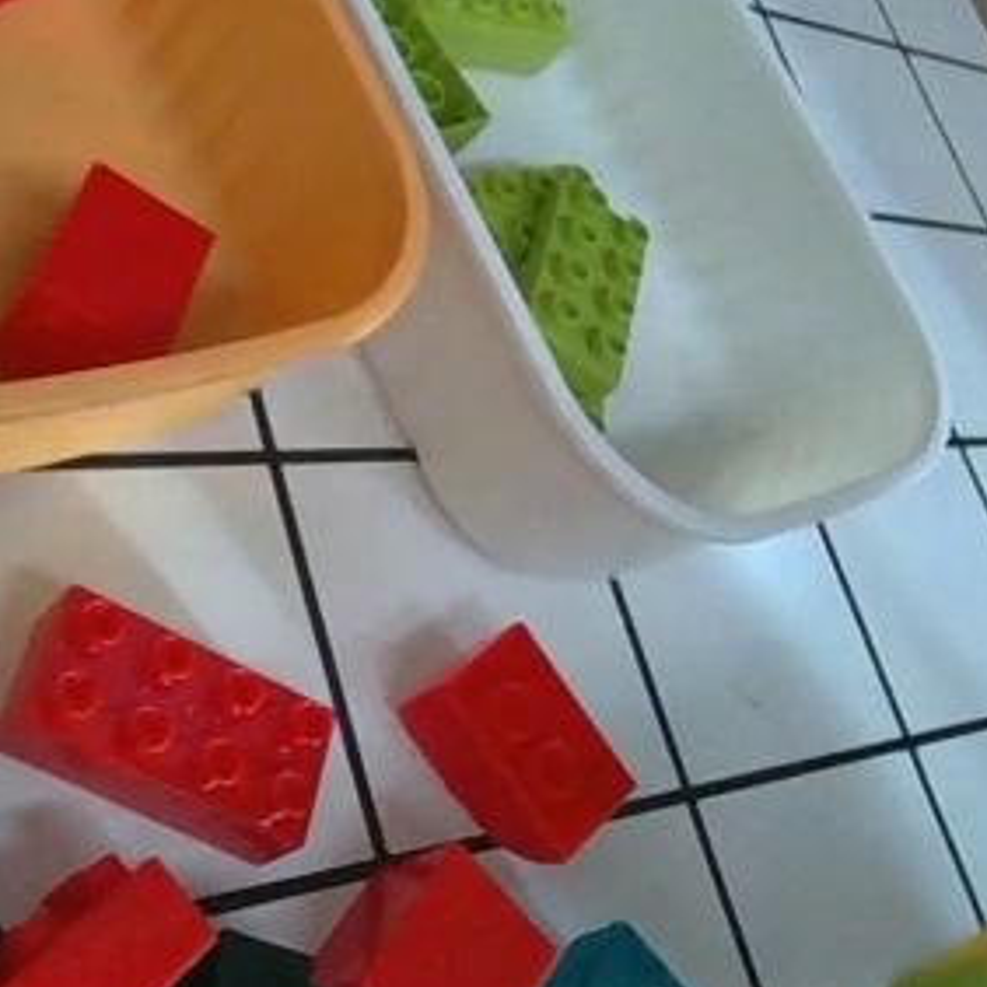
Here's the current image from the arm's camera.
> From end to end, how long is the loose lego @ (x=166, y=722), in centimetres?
6.4
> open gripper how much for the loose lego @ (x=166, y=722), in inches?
1.4
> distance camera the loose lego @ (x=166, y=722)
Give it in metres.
0.268
